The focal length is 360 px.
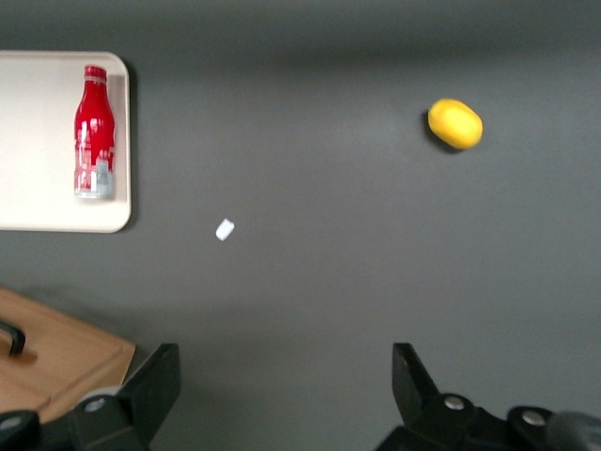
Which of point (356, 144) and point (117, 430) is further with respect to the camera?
point (356, 144)

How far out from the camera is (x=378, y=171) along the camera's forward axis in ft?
1.81

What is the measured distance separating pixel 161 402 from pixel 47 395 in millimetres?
351

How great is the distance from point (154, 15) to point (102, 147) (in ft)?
0.72

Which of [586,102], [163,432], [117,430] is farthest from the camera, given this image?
[163,432]

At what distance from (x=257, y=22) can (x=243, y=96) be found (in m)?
0.11

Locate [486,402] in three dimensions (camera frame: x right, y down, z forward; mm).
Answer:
(288, 279, 567)

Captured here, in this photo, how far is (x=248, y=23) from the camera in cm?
54.6

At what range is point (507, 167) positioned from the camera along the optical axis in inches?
21.48

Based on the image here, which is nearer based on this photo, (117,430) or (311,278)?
(117,430)

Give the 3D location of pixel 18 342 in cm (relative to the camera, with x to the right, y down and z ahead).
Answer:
(-33.2, 13.5, 41.6)

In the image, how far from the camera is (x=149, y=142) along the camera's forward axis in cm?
56.0

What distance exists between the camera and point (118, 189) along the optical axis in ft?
1.83

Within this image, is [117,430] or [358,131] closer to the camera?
[117,430]

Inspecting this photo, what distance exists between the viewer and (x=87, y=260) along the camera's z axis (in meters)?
0.57

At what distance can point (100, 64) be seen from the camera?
1.810 feet

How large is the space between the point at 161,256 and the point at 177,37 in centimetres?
33.9

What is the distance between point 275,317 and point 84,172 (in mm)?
352

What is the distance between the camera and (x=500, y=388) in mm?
565

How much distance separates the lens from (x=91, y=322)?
0.57 meters

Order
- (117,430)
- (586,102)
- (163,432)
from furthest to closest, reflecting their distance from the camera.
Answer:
(163,432) → (586,102) → (117,430)

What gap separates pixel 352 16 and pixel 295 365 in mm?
544

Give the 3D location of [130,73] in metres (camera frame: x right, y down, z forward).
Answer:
(-0.268, -0.235, 0.554)
